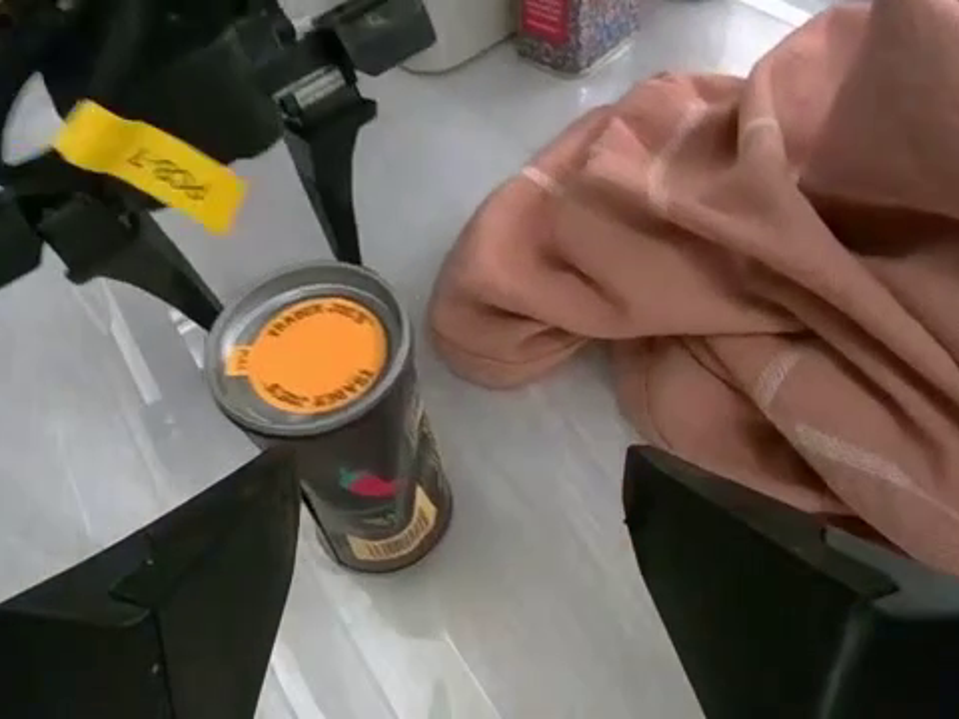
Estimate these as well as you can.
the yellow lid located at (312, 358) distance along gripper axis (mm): 43
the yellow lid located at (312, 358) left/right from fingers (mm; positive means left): 33
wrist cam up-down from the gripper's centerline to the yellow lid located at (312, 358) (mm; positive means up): 4
